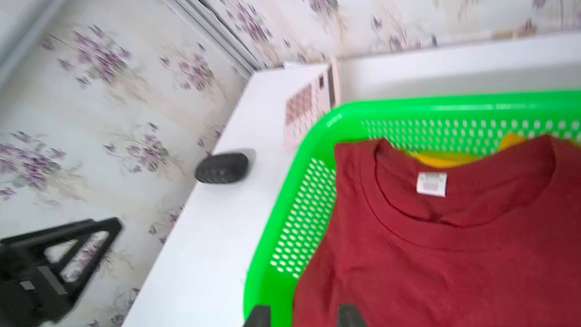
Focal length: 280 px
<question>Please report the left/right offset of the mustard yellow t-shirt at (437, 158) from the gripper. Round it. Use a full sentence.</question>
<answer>The left/right gap between the gripper fingers and the mustard yellow t-shirt at (437, 158) measures 0.15m to the right.</answer>
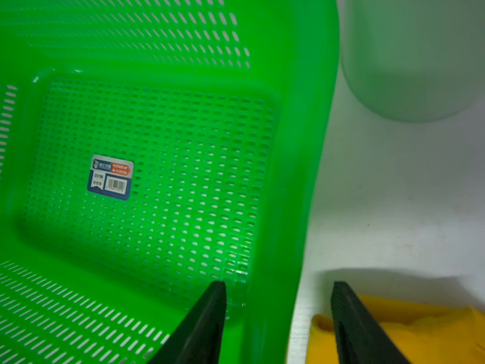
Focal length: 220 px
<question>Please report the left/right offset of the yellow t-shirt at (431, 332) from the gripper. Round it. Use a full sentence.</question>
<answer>The left/right gap between the gripper fingers and the yellow t-shirt at (431, 332) measures 0.09m to the right.</answer>
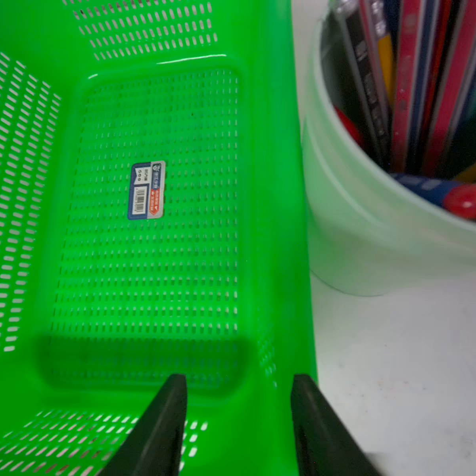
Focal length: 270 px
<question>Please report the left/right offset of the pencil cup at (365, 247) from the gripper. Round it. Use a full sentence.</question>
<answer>The left/right gap between the gripper fingers and the pencil cup at (365, 247) measures 0.05m to the right.</answer>
